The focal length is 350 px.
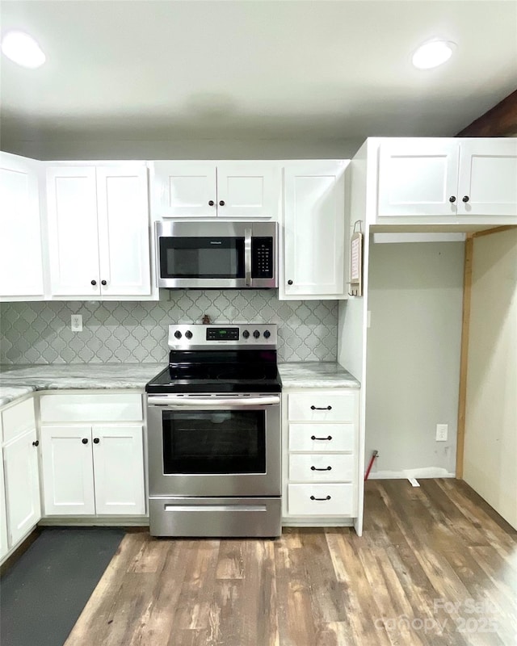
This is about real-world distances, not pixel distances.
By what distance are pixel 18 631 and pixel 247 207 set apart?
2347 millimetres

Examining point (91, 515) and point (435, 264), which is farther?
point (435, 264)

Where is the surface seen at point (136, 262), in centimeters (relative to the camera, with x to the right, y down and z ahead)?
(-77, -38, 223)

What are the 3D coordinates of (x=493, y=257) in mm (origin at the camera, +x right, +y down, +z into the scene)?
(1500, -419, 2258)

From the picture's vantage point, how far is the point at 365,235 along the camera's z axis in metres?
1.91

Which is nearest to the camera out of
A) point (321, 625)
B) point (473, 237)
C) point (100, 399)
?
point (321, 625)

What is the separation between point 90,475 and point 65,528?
42cm

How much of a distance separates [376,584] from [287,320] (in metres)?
1.58

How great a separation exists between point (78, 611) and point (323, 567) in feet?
3.85

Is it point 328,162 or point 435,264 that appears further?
point 435,264

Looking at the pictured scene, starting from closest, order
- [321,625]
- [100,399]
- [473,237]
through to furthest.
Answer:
1. [321,625]
2. [100,399]
3. [473,237]

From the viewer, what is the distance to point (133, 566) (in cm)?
186

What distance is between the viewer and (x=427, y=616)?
155 cm

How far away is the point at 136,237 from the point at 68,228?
0.43 metres

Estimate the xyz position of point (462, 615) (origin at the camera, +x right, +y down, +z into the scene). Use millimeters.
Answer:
(894, 1283, 1554)

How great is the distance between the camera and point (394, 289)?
256 cm

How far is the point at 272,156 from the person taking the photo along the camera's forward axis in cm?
252

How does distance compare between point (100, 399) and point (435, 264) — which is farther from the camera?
point (435, 264)

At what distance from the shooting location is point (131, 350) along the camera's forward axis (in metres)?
2.58

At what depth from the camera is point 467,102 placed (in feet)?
6.76

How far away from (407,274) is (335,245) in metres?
0.70

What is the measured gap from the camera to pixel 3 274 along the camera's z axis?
2.06 meters

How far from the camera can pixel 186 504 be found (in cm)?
204
